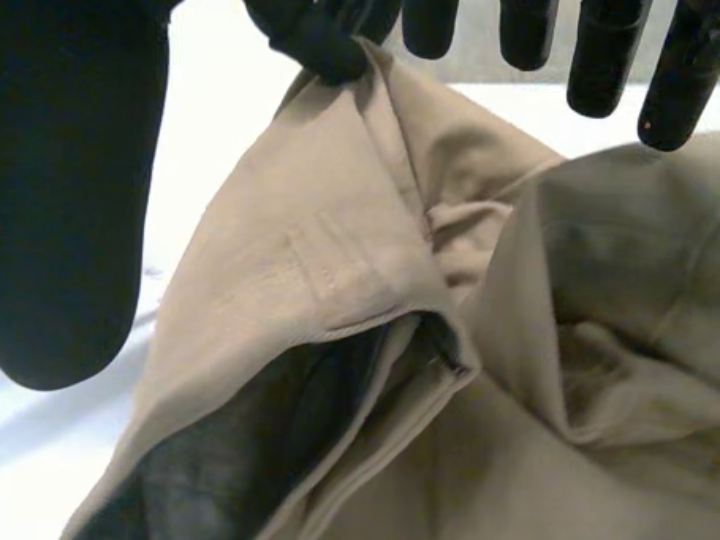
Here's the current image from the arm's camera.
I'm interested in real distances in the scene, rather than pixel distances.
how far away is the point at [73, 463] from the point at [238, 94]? 63.0 cm
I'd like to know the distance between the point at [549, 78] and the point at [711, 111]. 23.5 cm
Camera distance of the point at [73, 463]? 28.8 cm
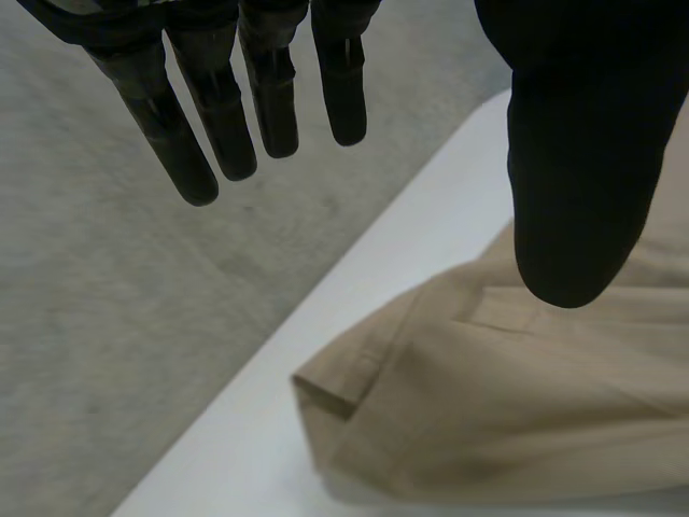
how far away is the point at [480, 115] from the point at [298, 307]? 51.5 cm
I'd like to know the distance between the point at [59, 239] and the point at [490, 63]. 88.5 cm
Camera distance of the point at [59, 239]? 47.9 cm
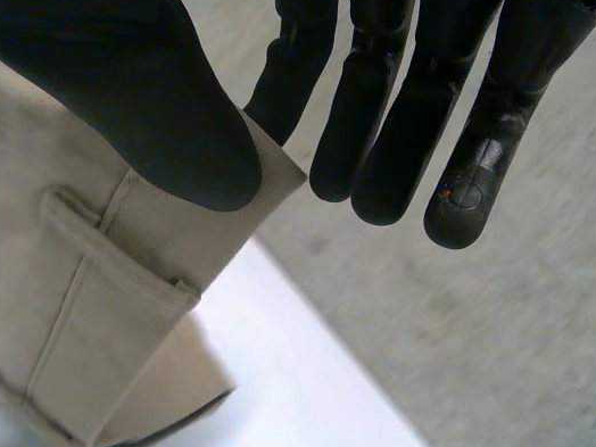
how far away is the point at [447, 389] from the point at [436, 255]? 19.8 cm
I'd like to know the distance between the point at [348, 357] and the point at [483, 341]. 19.4 cm
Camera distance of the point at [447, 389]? 63.6 cm
